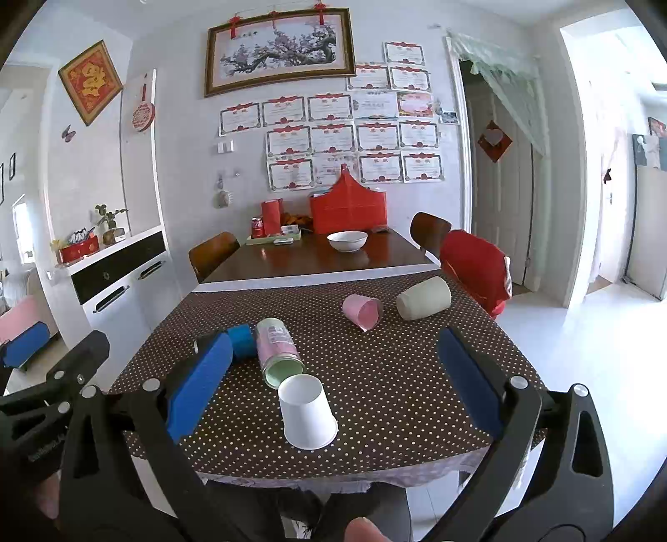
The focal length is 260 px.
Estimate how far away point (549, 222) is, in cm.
165.7
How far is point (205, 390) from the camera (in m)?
0.082
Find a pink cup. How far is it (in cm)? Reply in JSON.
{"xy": [364, 312], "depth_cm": 52.0}
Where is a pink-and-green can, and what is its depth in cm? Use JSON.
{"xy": [280, 351], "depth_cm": 37.6}
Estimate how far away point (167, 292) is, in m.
1.524
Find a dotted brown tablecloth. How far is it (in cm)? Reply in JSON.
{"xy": [384, 388], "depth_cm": 36.3}
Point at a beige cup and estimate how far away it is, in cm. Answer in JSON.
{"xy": [423, 298], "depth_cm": 51.0}
